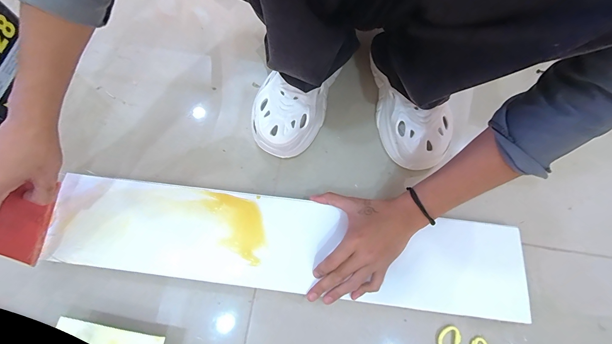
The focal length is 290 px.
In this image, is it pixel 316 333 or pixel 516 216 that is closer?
pixel 316 333

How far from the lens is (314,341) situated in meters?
0.379

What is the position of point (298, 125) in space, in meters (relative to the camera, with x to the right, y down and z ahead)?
(-0.011, -0.070, 0.445)

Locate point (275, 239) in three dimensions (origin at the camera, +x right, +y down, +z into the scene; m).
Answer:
(-0.042, 0.094, 0.411)

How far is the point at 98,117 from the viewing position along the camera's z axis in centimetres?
49.6

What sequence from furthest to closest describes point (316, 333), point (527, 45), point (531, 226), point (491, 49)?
point (531, 226), point (316, 333), point (491, 49), point (527, 45)

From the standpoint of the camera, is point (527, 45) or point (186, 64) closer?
point (527, 45)

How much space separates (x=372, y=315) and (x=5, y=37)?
0.659 metres

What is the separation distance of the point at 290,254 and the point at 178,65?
0.405 meters

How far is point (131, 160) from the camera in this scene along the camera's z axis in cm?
47.2

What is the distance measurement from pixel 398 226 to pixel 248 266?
204mm

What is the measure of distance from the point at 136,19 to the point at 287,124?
400 millimetres

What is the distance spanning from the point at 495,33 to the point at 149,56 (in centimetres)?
56.1

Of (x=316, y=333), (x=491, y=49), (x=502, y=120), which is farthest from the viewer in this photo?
(x=316, y=333)

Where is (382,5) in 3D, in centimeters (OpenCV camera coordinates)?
(9.7, -21.0, 37.1)

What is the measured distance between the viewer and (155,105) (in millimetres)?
510

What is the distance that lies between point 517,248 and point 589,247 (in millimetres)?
129

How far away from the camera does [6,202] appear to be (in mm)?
336

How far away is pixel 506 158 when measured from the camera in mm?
302

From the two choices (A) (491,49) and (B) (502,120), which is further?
(B) (502,120)

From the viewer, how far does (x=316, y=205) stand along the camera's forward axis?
42.3cm

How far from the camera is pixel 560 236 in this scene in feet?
1.411

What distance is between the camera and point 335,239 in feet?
1.332
